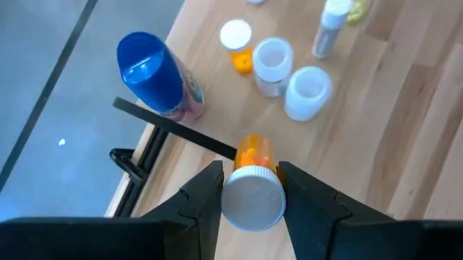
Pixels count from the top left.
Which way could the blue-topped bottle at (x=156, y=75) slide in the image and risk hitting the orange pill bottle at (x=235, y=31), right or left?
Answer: right
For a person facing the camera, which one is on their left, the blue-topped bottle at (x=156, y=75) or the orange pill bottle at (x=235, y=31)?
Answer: the orange pill bottle
